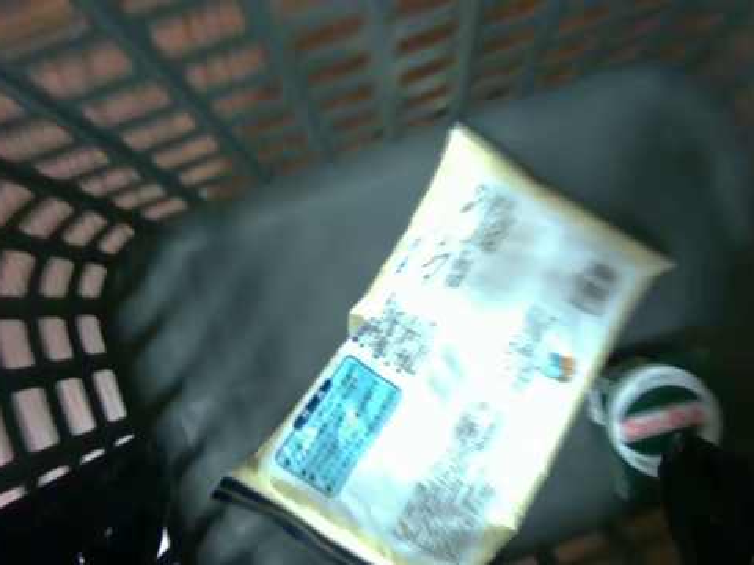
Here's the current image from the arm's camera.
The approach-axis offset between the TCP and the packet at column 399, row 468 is 11 cm.
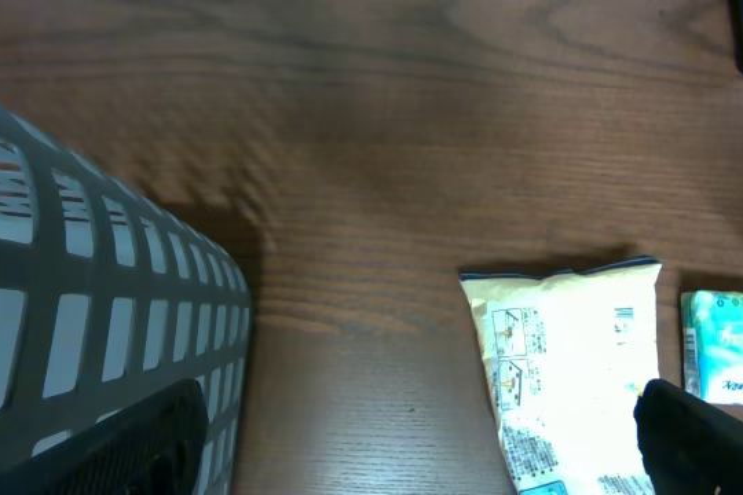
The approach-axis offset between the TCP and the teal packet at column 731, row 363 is 16 cm.
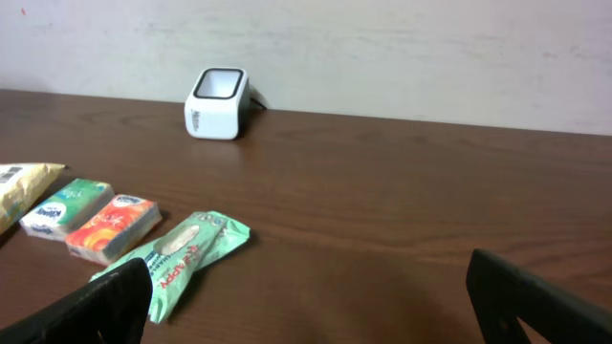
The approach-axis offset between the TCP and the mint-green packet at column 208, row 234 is 17 cm.
